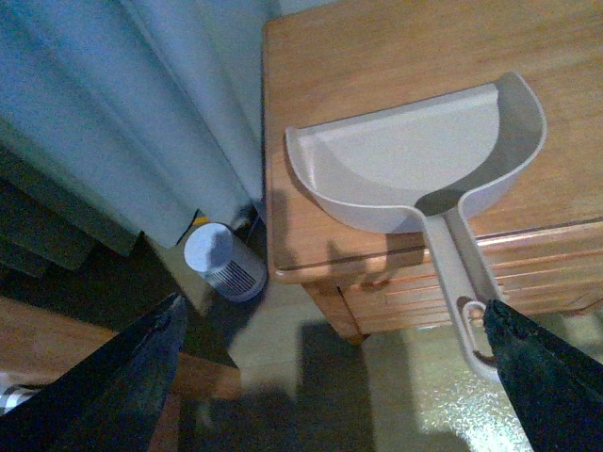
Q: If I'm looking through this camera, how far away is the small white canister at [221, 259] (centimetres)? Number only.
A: 75.5
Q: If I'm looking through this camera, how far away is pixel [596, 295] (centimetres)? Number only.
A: 54.6
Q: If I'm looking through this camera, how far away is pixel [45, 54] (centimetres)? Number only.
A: 52.1
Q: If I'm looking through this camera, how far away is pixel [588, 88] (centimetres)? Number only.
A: 36.1
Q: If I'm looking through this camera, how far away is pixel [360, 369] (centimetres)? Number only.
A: 75.3
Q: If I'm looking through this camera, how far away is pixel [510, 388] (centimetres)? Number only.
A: 9.1
